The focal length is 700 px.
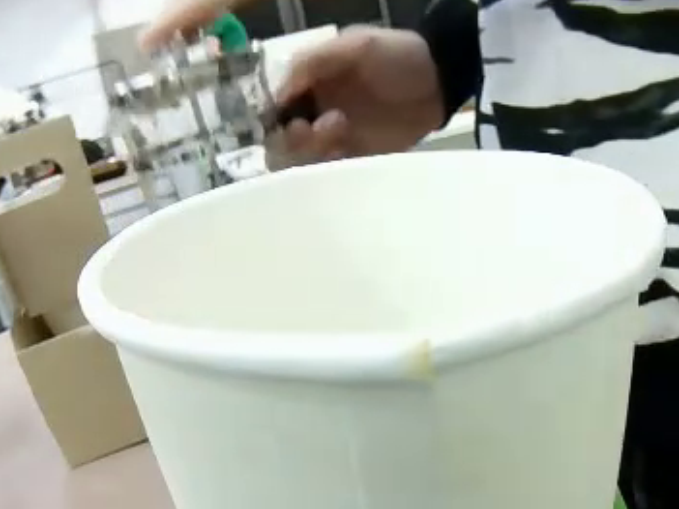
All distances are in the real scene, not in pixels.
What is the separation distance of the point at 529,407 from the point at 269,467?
0.030 meters

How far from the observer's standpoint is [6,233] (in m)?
0.479

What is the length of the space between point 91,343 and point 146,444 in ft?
0.272

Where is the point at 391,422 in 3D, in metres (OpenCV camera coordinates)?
(0.005, 0.018, 0.072)

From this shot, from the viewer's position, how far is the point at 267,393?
0.243 feet

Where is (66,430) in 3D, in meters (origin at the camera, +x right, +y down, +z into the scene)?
(-0.187, 0.116, 0.445)

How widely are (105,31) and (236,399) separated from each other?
244.49 inches

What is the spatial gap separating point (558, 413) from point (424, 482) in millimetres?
18

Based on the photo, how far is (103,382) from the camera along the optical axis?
1.453 feet

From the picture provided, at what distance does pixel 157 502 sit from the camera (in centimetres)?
38.7

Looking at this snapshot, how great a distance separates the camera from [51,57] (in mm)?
5507

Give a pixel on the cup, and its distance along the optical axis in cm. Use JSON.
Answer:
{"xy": [389, 424], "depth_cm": 7.3}

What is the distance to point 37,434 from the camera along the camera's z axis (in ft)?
1.679

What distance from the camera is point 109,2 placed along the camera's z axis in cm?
560.1

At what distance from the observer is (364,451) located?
0.074 metres
